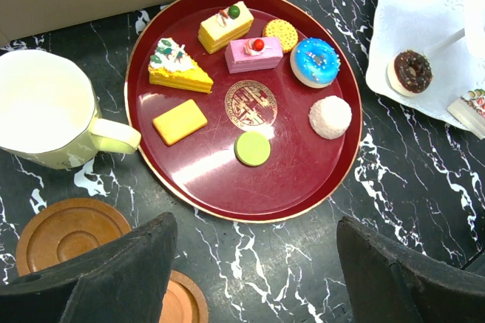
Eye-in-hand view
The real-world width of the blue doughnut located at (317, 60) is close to 7 centimetres.
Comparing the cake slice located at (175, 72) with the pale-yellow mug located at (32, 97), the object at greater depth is the cake slice.
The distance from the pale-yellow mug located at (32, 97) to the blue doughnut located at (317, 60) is 32 centimetres.
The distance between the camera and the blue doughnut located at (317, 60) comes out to 42 centimetres.
